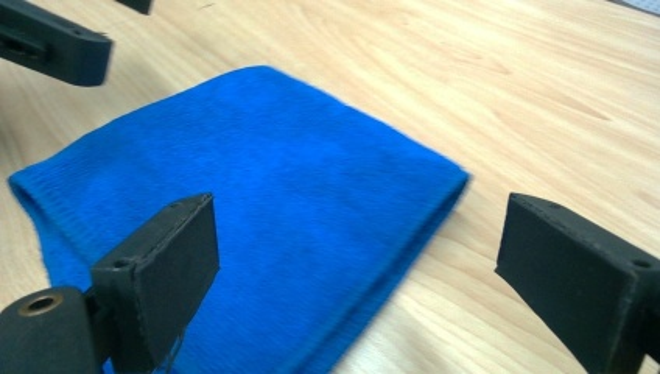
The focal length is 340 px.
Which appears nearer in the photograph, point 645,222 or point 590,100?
point 645,222

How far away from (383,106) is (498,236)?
0.363 feet

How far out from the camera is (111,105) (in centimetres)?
22.8

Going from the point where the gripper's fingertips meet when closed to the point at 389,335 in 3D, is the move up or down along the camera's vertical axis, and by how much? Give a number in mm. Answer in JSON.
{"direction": "down", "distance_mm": 55}

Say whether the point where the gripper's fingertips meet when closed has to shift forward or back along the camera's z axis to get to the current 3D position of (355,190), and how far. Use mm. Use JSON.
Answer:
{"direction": "forward", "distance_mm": 44}

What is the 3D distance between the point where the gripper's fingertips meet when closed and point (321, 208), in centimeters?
4.4

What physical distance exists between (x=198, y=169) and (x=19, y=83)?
187 mm

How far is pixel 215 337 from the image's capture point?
127mm

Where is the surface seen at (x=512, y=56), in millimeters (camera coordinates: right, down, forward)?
(148, -105, 271)

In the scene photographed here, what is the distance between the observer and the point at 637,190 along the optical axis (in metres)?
0.189

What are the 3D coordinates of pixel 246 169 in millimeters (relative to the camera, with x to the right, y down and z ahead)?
(-41, -9, 167)

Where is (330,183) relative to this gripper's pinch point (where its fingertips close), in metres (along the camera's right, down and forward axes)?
(-0.008, -0.008, 0.048)

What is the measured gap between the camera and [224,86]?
0.622 ft

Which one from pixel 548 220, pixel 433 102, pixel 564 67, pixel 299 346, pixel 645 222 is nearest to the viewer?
pixel 548 220

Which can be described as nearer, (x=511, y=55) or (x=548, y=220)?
(x=548, y=220)

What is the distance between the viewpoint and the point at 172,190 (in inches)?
6.31

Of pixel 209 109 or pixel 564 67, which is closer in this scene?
pixel 209 109

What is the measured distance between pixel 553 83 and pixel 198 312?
27.8cm

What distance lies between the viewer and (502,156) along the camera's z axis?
203 mm

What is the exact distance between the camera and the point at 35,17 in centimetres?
12.7

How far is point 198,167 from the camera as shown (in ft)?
0.549

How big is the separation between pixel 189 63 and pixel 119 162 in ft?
0.415

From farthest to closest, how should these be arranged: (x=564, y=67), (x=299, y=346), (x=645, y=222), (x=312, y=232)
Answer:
(x=564, y=67) > (x=645, y=222) > (x=312, y=232) > (x=299, y=346)

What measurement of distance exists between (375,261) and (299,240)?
34mm

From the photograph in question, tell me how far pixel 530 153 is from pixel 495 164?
26mm

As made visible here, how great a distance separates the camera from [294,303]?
134 millimetres

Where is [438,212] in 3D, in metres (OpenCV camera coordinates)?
(0.054, 0.013, 0.168)
